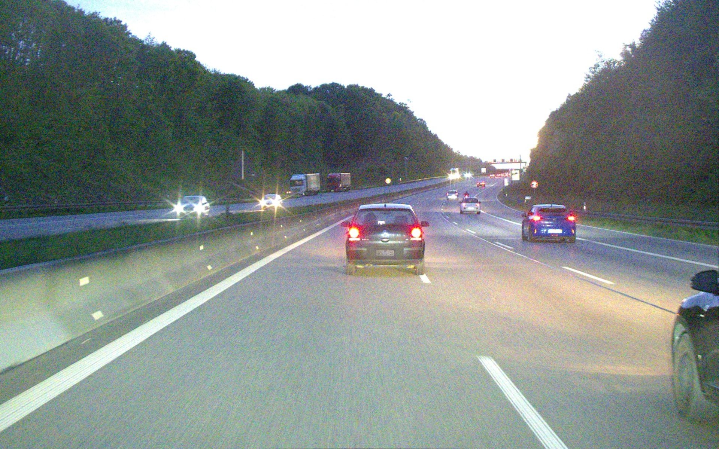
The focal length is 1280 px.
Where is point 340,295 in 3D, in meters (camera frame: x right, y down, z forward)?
(-0.27, 1.17, 20.03)

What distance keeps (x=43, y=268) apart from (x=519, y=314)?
7013 mm

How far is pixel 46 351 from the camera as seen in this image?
12126 millimetres

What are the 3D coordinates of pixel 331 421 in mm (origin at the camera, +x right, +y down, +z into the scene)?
(-177, 1379, 8828)

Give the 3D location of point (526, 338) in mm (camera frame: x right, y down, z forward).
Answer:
(1884, 1305, 14261)

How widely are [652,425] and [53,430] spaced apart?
158 inches

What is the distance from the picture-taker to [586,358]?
40.9 ft

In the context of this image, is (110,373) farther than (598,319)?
No

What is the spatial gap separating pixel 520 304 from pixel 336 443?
10955 millimetres

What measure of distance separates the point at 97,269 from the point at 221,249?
1165cm

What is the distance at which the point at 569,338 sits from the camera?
14.3 meters

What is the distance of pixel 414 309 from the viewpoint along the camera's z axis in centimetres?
1776

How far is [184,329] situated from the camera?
1461 centimetres

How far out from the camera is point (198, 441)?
798cm

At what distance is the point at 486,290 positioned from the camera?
21.5 meters

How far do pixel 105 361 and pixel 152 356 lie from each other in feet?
1.73

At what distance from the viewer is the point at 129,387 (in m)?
10.2

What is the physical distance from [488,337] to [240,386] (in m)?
4.62

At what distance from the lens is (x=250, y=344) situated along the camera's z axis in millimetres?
13352

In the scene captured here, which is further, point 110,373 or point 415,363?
point 415,363

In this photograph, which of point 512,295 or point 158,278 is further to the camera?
point 512,295

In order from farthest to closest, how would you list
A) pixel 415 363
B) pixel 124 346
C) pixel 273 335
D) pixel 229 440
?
pixel 273 335 > pixel 124 346 > pixel 415 363 > pixel 229 440

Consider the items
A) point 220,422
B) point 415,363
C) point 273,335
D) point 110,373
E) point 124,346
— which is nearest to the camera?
point 220,422
